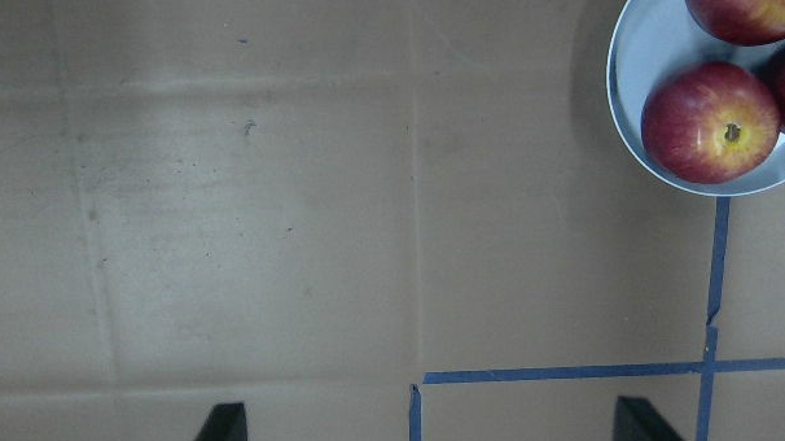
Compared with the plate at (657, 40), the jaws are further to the left in the image.
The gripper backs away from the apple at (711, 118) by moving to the left.
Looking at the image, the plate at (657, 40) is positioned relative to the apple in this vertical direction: up.
